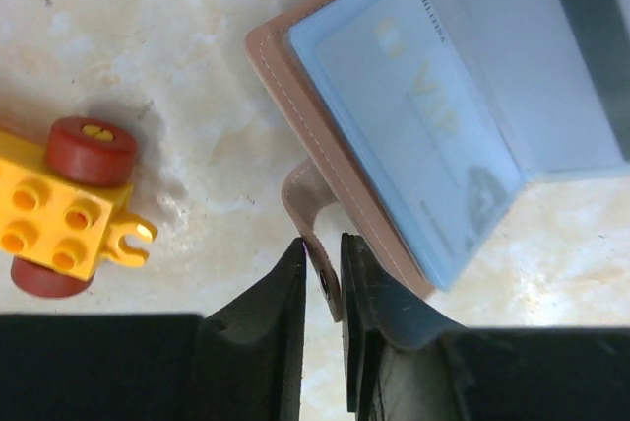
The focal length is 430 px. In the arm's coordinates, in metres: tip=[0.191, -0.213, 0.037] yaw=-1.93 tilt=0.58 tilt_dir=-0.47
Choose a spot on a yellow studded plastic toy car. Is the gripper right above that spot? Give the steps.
Yellow studded plastic toy car: at (29, 197)
Spot straight below the gripper: (326, 224)
Error right in the image ≈ -0.095 m
Error up in the image ≈ 0.021 m
Image right, in the arm's axes = (cos(yaw), sin(yaw)) = (cos(-1.93), sin(-1.93)) = (-0.352, -0.936)
Image up, in the arm's axes = (-sin(yaw), cos(yaw)) = (0.936, -0.352)
Move = error right * image right + error up * image up = -0.095 * (-0.352, -0.936) + 0.021 * (0.936, -0.352) = (0.053, 0.082) m
Target = tip + move = (0.191, -0.213) + (0.053, 0.082) = (0.244, -0.131) m
Distance to move = sqrt(0.053^2 + 0.082^2) = 0.098 m
Lined up (within 0.02 m)? 0.098 >= 0.02, so no
